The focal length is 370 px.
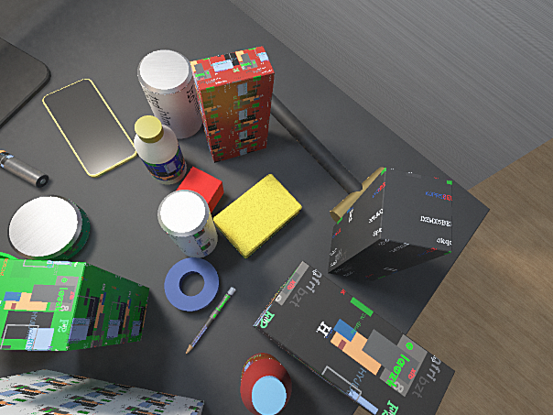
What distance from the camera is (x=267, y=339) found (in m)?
0.489

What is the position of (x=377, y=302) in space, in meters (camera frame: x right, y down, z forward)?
(0.145, 0.135, 0.513)

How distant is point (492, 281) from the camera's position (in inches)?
48.96

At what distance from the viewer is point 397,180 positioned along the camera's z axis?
0.332 metres

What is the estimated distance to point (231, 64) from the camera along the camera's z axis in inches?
15.72

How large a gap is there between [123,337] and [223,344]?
12.9 centimetres

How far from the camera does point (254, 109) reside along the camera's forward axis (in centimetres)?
45.7

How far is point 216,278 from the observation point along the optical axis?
0.489m

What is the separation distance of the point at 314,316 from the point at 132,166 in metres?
0.378

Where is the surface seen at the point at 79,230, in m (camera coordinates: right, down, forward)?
(-0.248, 0.029, 0.483)

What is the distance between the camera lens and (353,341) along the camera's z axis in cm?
29.3

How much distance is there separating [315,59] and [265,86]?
0.522 m

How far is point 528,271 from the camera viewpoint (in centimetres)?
126.5

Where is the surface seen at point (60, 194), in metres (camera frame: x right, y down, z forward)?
(-0.296, -0.018, 0.528)

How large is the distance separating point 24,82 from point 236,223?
15.12 inches

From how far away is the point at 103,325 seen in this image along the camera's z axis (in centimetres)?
35.1

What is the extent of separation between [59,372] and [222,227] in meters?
0.256
